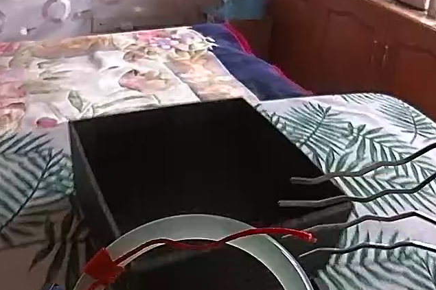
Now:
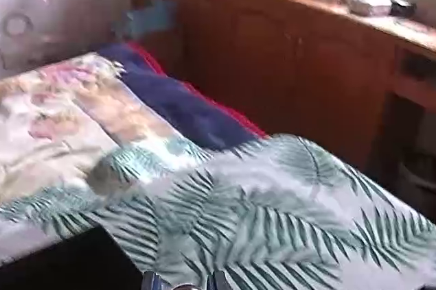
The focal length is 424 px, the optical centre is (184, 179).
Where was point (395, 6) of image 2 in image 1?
out of view
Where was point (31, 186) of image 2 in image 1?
hidden
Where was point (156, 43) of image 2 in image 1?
[246, 29]
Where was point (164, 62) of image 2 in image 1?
[254, 46]
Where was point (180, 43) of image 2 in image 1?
[268, 34]
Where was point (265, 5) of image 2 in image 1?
[357, 8]
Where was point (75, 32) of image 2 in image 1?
[167, 8]
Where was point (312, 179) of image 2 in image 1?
[410, 129]
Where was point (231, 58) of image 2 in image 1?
[317, 55]
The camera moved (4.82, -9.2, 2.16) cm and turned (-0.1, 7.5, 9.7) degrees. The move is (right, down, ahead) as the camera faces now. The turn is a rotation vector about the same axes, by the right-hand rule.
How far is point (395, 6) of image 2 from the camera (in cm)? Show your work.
Same point in image 1: out of view, so can't triangulate
Depth ≈ 132.5 cm
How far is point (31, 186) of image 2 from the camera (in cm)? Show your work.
Same point in image 1: hidden, so can't triangulate
Depth ≈ 85.2 cm
